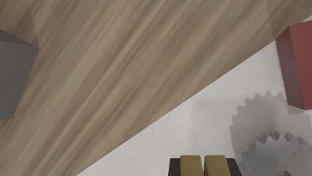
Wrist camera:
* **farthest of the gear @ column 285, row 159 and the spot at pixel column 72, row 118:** the spot at pixel column 72, row 118
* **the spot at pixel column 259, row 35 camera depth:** 14.3 centimetres
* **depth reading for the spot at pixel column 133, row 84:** 16.2 centimetres
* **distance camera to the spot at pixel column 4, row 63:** 15.7 centimetres
